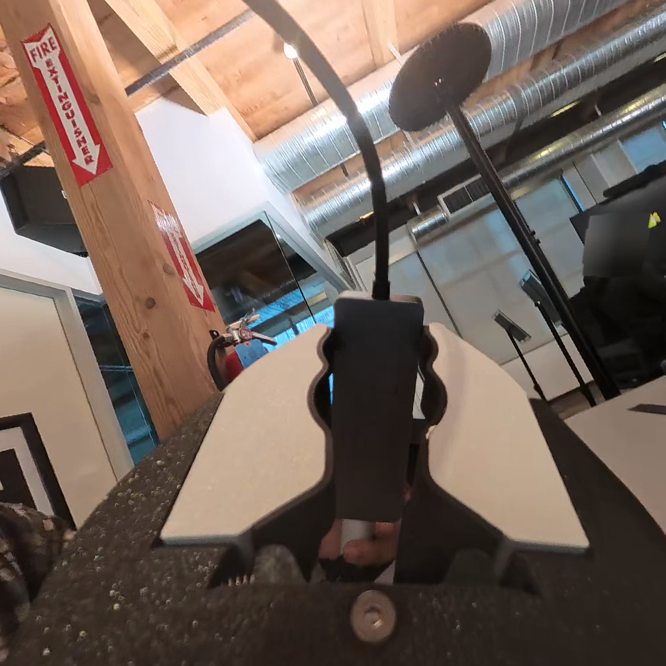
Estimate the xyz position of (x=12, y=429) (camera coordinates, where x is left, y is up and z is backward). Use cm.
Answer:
(66.9, -21.0, -88.2)

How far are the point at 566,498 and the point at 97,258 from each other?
1125 millimetres

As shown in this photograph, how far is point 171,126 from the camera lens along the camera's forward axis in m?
2.766

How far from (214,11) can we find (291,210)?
1248 millimetres

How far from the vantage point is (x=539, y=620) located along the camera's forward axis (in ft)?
0.144

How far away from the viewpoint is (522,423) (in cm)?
8.0

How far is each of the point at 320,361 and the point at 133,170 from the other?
113.0cm

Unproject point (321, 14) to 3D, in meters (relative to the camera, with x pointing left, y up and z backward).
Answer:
(0.041, 2.107, -2.679)

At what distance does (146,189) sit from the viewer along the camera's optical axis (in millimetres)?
1053

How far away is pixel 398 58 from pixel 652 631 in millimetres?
3315

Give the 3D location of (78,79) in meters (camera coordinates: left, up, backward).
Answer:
(0.623, 0.631, -1.079)

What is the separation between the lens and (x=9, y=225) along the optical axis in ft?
8.082

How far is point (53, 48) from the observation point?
111.5cm

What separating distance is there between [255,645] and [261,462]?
0.033 meters

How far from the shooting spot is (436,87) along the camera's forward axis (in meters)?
1.390

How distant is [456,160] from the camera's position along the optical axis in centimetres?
351.8

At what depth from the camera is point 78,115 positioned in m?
1.066

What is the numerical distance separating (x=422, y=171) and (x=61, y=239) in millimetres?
2818
